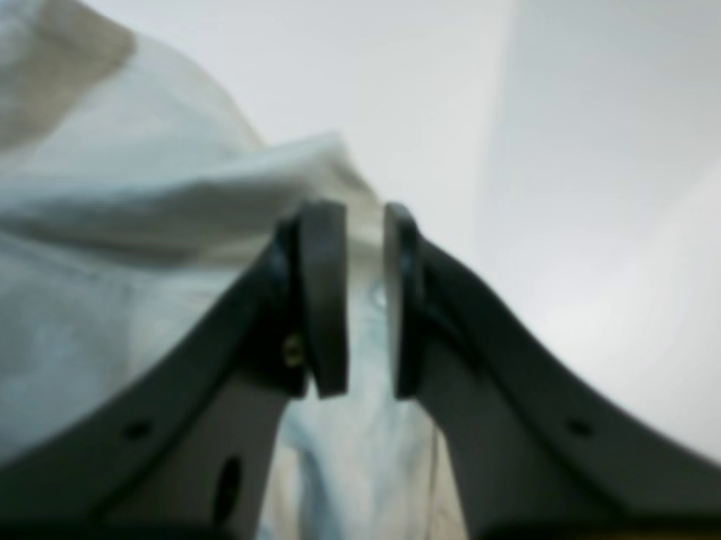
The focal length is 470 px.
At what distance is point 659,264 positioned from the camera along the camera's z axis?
0.715 ft

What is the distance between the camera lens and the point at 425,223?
0.20 meters

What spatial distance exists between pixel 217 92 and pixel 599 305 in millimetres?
189

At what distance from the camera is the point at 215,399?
0.07 metres

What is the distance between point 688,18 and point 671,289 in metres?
0.13

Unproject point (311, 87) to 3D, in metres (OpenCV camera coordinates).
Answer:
(-0.020, -0.075, 0.193)

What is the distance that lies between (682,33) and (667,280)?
0.12 m

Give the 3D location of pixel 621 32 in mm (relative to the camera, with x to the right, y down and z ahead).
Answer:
(119, -109, 212)

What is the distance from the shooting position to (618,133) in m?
0.21

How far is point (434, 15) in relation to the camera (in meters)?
0.20

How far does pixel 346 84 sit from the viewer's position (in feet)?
0.64

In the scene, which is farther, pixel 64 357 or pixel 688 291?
pixel 688 291

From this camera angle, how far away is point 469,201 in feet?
0.67

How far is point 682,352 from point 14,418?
10.93 inches

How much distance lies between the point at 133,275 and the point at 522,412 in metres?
0.15

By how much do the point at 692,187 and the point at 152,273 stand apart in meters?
0.24

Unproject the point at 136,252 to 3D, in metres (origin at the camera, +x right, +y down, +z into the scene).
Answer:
(-0.080, -0.006, 0.167)

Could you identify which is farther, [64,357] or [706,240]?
[706,240]

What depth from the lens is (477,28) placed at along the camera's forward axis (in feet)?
0.66

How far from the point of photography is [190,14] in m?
0.18
